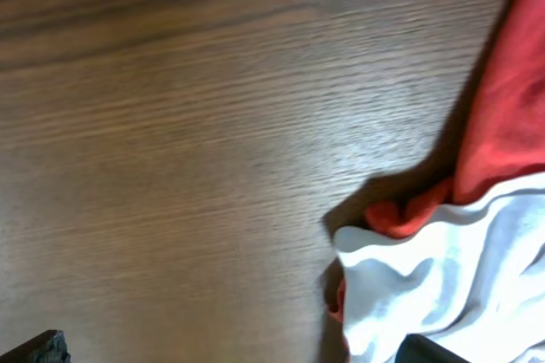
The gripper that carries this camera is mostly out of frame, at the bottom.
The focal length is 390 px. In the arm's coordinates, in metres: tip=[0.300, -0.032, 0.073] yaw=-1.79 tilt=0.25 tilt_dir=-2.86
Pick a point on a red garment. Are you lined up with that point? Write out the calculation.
Red garment: pixel (540, 120)
Where the gripper would land: (208, 176)
Error right in the image ~ 0.125 m
Error up in the image ~ 0.026 m
Image right, in the arm's axes = (cos(yaw), sin(yaw)) = (cos(-1.79), sin(-1.79)) = (-0.217, -0.976)
Image up, in the arm's axes = (-sin(yaw), cos(yaw)) = (0.976, -0.217)
Move = error right * image right + error up * image up = 0.125 * (-0.217, -0.976) + 0.026 * (0.976, -0.217) = (-0.002, -0.128) m
New position = tip + move = (0.300, -0.032) + (-0.002, -0.128) = (0.298, -0.160) m
Length of the move = sqrt((-0.002)**2 + (-0.128)**2) = 0.128 m
Lined up (within 0.02 m)? 0.128 >= 0.02, so no
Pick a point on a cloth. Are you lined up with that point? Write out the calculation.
Cloth: pixel (497, 278)
Where the gripper would land: (208, 176)
Error right in the image ~ 0.130 m
Error up in the image ~ -0.047 m
Image right, in the arm's axes = (cos(yaw), sin(yaw)) = (cos(-1.79), sin(-1.79)) = (-0.217, -0.976)
Image up, in the arm's axes = (-sin(yaw), cos(yaw)) = (0.976, -0.217)
Move = error right * image right + error up * image up = 0.130 * (-0.217, -0.976) + (-0.047) * (0.976, -0.217) = (-0.074, -0.117) m
New position = tip + move = (0.300, -0.032) + (-0.074, -0.117) = (0.226, -0.149) m
Length of the move = sqrt((-0.074)**2 + (-0.117)**2) = 0.138 m
Lined up (within 0.02 m)? 0.138 >= 0.02, so no
